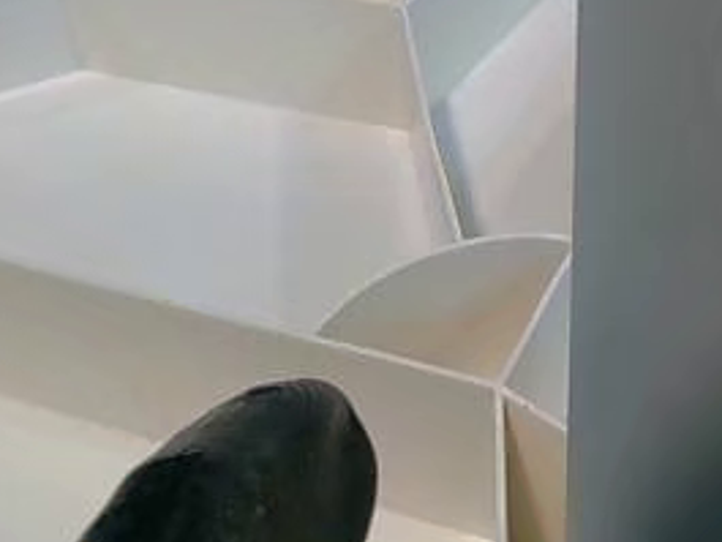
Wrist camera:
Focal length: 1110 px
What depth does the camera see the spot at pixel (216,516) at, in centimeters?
7.5 cm
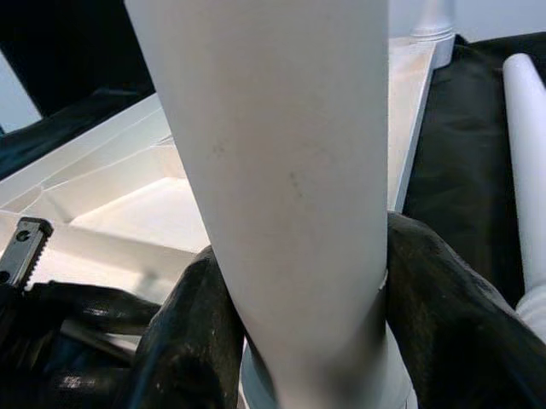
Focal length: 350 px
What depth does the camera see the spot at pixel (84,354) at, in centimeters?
16.3 cm
